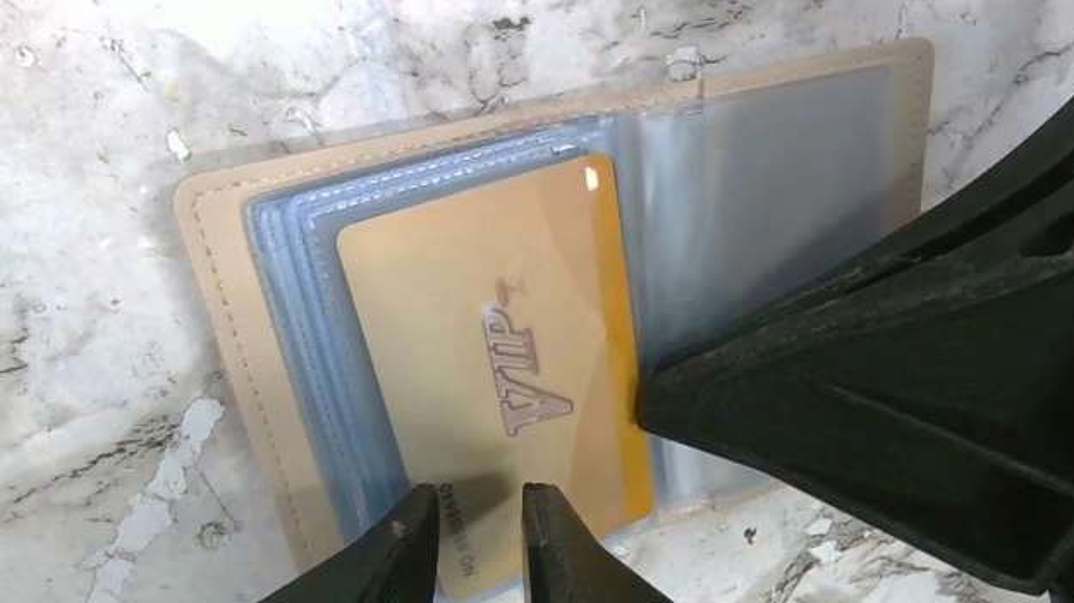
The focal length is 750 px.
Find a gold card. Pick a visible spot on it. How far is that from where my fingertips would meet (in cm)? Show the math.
Where the fingertips would meet: pixel (479, 499), depth ≈ 14.9 cm
Gold card: pixel (485, 272), depth ≈ 14.5 cm
Ahead = object depth − fingertip depth = 14.5 − 14.9 = -0.4 cm
Right of the fingertips ≈ 0.1 cm
Down from the fingertips ≈ -4.4 cm
Total distance = √(ahead² + right² + down²) = √((-0.4)² + 0.1² + (-4.4)²) = 4.4 cm
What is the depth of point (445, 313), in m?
0.145
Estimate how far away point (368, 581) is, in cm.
9.1
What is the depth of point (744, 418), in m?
0.149
